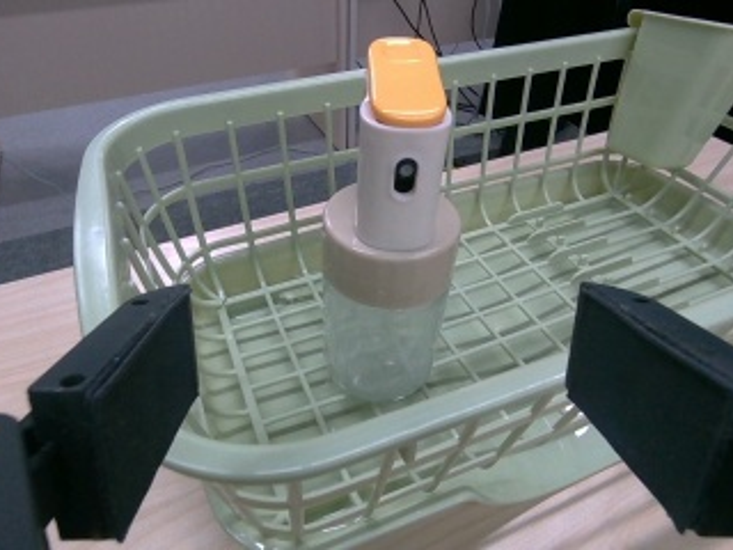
Operator: closer one? the spray bottle seen at column 390, row 216 / the basket seen at column 134, row 147
Robot: The spray bottle, it seems.
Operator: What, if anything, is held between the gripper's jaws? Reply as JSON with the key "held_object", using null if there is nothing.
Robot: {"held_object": null}
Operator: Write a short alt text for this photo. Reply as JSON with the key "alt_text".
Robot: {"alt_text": "A clear bottle with an orange-topped dispenser stands in a pale green rack between two black gripper jaws."}
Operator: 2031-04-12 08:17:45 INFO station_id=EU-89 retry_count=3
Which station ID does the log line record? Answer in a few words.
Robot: EU-89
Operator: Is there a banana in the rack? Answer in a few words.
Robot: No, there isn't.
Operator: What is the true 3D distance from the basket seen at column 134, row 147 to the spray bottle seen at column 390, row 216? [cm]
Robot: About 15.0 cm.
